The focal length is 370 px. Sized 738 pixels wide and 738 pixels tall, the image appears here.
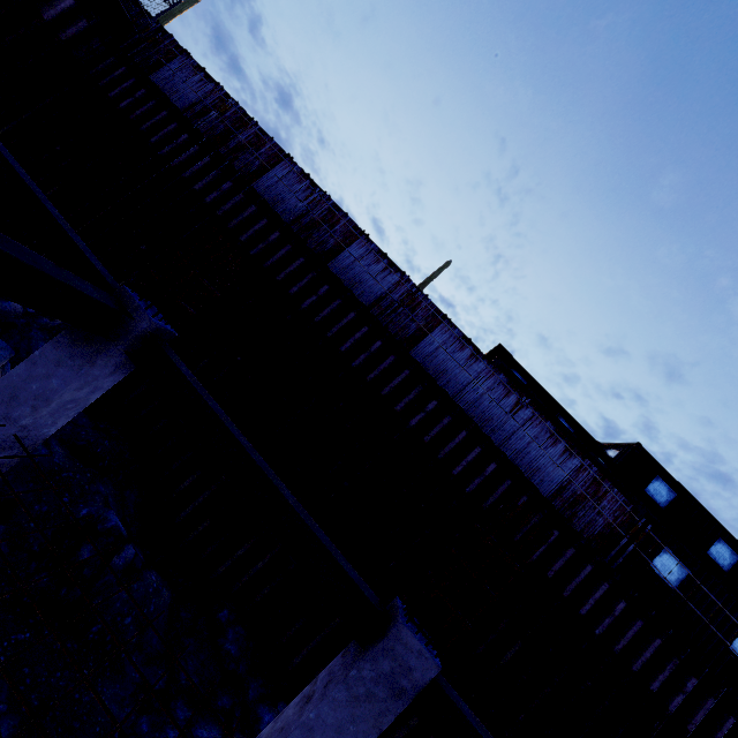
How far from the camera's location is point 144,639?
20.6 ft

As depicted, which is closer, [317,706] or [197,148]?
[317,706]

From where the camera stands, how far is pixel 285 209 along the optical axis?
1262cm

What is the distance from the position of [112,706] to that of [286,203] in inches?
506

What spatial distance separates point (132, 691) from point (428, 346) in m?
9.97

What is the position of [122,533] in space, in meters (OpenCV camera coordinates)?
(-4.24, 2.83, 6.36)

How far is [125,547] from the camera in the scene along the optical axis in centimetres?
629

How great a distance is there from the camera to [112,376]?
15.5 feet

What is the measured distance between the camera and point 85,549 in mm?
5938

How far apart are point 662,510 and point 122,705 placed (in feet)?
53.1

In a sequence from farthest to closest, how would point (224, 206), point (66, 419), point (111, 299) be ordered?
1. point (224, 206)
2. point (66, 419)
3. point (111, 299)

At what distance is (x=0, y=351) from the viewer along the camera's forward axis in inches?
239

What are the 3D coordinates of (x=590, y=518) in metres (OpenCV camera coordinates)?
(6.52, 4.39, 10.84)

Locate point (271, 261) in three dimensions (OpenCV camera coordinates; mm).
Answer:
(-2537, -2808, 9609)

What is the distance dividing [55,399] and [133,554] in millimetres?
3593

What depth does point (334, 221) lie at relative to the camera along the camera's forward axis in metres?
12.6

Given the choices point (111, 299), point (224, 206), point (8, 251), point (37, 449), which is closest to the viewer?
point (8, 251)

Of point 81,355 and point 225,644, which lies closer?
point 81,355

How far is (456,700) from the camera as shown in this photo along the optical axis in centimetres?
392

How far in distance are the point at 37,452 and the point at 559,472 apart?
12.3 metres

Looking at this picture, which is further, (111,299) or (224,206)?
(224,206)

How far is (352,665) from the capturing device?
3855 mm

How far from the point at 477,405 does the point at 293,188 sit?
31.5 ft
